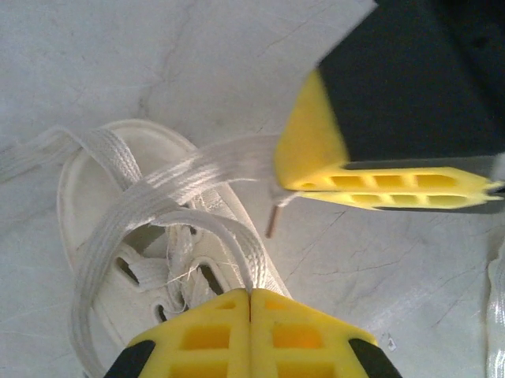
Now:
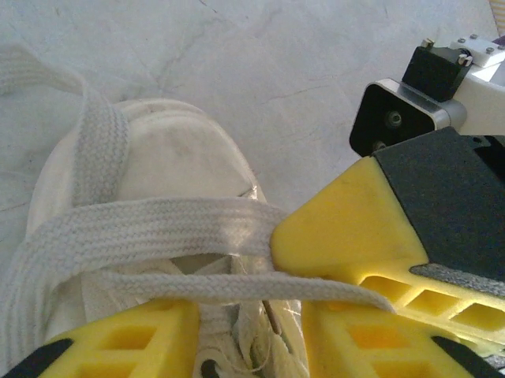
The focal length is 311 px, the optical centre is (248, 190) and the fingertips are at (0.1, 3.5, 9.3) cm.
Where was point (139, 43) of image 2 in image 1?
[140, 52]
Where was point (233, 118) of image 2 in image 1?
[233, 80]
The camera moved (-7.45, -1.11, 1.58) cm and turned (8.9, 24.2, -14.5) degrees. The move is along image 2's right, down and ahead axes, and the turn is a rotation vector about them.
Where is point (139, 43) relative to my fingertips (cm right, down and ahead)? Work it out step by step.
Match in image 1: (140, 52)
Lens distortion: small
With the camera's turn undone = (140, 52) rotated by (-8.9, -24.2, 14.5) degrees = (17, 36)
Disparity in x = 17 - 139 = -122 px
Pixels from centre = 17 - 248 = -231 px
Depth = (focal length × move right - pixels from centre × move ahead) / disparity = (311 × (-7.45) - (-231) × 1.58) / (-122) = (-2316.95 - (-364.98)) / (-122) = -1951.97 / (-122) = 16.0 cm
Right of the camera = (x - centre x) × depth / focal length = (139 - 248) × 16.0 / 311 = -5.6 cm
Down from the camera = (y - centre y) × depth / focal length = (43 - 190) × 16.0 / 311 = -7.6 cm
From the fingertips = (right, down, depth) - fingertips = (-5.6, -7.6, 16.0) - (0.1, 3.5, 9.3) = (-5.7, -11.1, 6.7) cm
Would the fingertips close on that exact spot? no
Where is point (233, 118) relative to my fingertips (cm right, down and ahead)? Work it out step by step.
Match in image 1: (233, 80)
Lens distortion: small
With the camera's turn undone = (233, 80) rotated by (-8.9, -24.2, 14.5) degrees = (120, 107)
Disparity in x = 120 - 233 = -113 px
Pixels from centre = 120 - 248 = -128 px
Depth = (focal length × move right - pixels from centre × move ahead) / disparity = (311 × (-7.45) - (-128) × 1.58) / (-113) = (-2316.95 - (-202.24)) / (-113) = -2114.71 / (-113) = 18.7 cm
Right of the camera = (x - centre x) × depth / focal length = (233 - 248) × 18.7 / 311 = -0.9 cm
Down from the camera = (y - centre y) × depth / focal length = (118 - 190) × 18.7 / 311 = -4.3 cm
From the fingertips = (right, down, depth) - fingertips = (-0.9, -4.3, 18.7) - (0.1, 3.5, 9.3) = (-1.0, -7.8, 9.4) cm
Would the fingertips close on that exact spot? no
